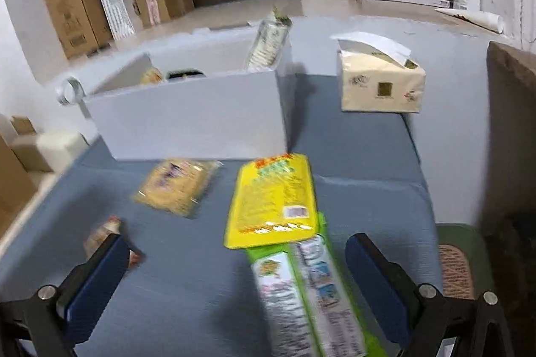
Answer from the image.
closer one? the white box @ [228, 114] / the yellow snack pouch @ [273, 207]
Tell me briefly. The yellow snack pouch, I think.
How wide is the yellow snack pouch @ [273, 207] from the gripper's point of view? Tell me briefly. Close to 86 millimetres.
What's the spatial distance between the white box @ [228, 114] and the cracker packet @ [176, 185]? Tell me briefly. Approximately 101 millimetres.
